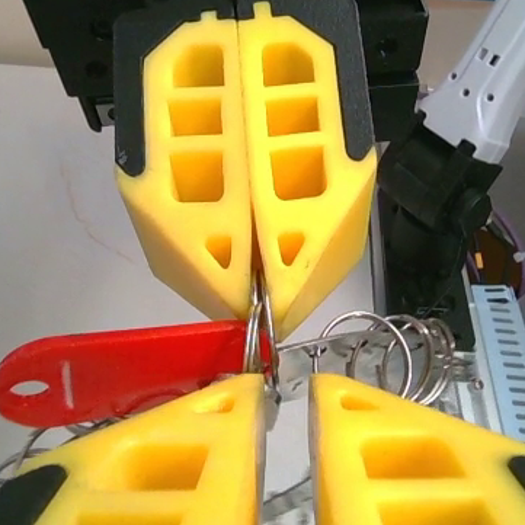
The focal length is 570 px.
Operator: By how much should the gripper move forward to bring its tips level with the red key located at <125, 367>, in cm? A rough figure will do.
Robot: 1
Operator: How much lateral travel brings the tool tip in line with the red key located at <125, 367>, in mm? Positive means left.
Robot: 30
